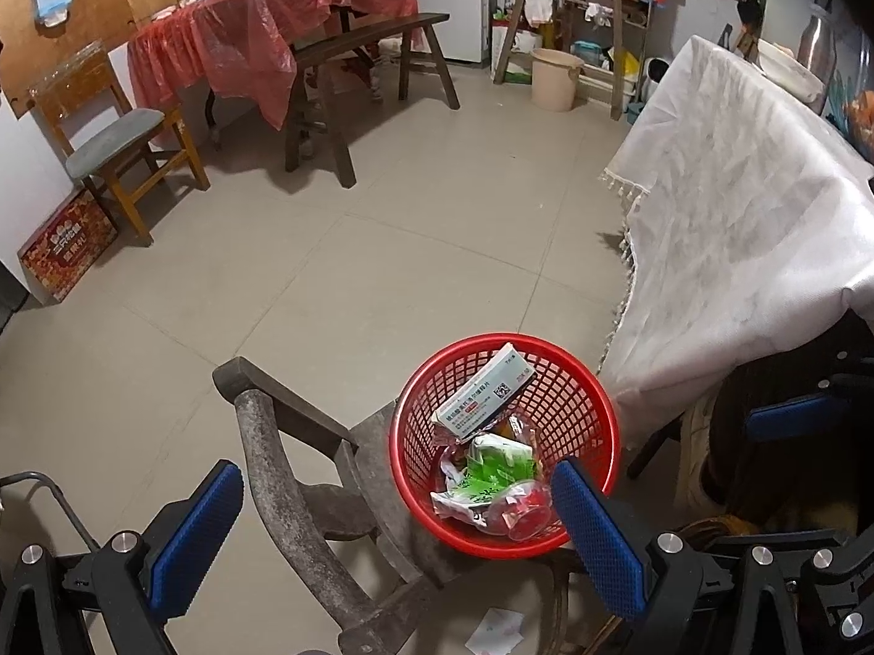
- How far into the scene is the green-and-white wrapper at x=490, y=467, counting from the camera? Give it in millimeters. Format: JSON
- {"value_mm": 365}
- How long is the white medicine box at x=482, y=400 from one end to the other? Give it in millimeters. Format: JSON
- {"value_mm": 104}
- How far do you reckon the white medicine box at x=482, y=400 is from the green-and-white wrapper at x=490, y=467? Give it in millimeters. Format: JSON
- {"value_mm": 70}
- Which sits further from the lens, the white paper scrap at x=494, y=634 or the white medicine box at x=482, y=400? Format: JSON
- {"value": "white paper scrap"}
